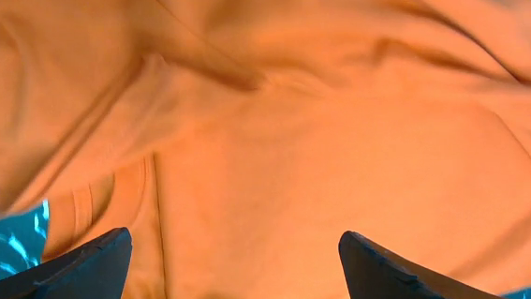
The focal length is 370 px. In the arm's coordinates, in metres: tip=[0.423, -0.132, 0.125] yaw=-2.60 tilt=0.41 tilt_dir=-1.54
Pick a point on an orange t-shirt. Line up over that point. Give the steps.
Orange t-shirt: at (240, 113)
Spot straight below the gripper: (204, 144)
Error right in the picture ~ 0.023 m
Error up in the picture ~ 0.019 m
Picture right, in the arm's axes = (cos(yaw), sin(yaw)) = (cos(-2.60), sin(-2.60)) = (-0.857, -0.516)
Picture up, in the arm's axes = (-sin(yaw), cos(yaw)) = (0.516, -0.857)
Move = error right * picture right + error up * picture up = 0.023 * (-0.857, -0.516) + 0.019 * (0.516, -0.857) = (-0.010, -0.028) m
New position = tip + move = (0.423, -0.132) + (-0.010, -0.028) = (0.413, -0.160) m
Length of the move = sqrt((-0.010)**2 + (-0.028)**2) = 0.030 m
Lined up already (within 0.02 m)? 0.030 >= 0.02, so no
